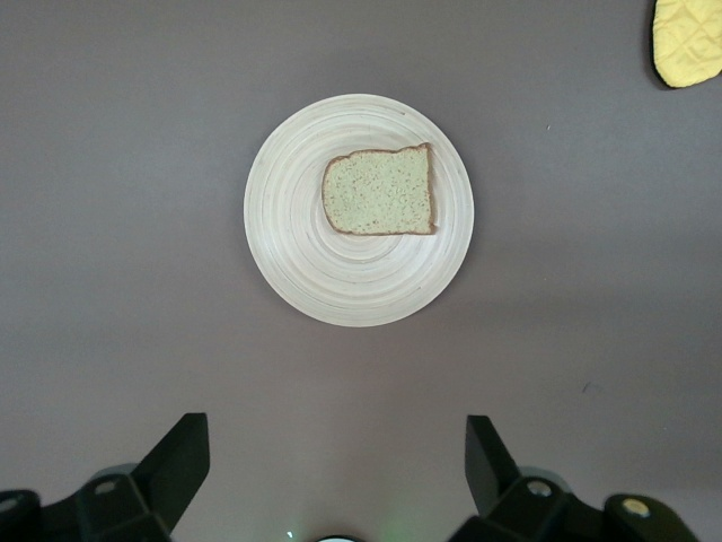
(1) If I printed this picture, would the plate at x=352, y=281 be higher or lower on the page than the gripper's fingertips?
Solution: higher
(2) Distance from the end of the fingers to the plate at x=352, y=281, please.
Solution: ~0.448 m
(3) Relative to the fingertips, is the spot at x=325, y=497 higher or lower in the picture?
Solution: lower
